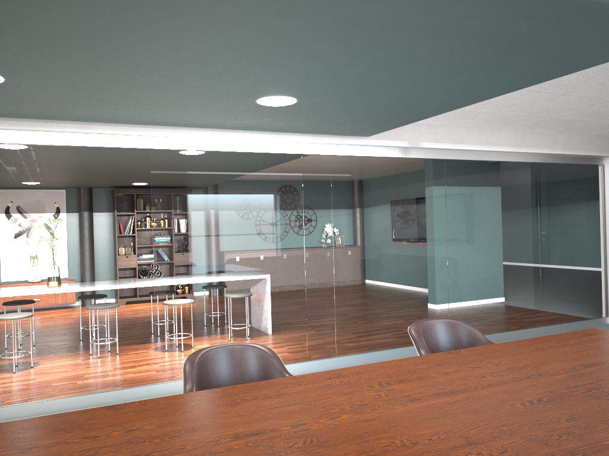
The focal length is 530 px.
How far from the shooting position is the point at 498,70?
2721 mm

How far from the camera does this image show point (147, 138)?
397 cm

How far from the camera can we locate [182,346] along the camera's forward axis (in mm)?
4093

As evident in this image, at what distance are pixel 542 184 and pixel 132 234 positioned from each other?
6.48 meters

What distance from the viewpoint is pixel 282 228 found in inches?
175

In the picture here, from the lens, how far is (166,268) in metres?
4.05

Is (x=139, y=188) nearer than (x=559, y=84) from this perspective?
No

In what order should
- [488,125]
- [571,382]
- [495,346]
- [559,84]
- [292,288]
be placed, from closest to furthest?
[571,382] < [495,346] < [559,84] < [292,288] < [488,125]

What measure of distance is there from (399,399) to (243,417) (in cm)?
49

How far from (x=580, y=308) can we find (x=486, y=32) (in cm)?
483

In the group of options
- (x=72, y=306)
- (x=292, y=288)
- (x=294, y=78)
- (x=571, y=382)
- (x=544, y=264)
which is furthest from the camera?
(x=72, y=306)

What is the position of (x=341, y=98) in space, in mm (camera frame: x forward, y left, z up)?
(3238, -228, 794)

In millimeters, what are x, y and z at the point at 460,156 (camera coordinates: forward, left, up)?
(5249, -1554, 713)

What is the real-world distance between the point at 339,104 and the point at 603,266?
14.7 ft

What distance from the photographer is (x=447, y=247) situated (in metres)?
5.19

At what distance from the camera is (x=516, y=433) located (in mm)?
1354

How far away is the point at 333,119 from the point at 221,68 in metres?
1.43

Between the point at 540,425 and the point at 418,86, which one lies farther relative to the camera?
the point at 418,86

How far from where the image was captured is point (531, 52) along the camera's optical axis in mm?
2447

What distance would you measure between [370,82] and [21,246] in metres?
7.82

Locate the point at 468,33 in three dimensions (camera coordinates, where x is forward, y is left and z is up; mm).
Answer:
(2176, -676, 804)

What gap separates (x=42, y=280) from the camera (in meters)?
8.91
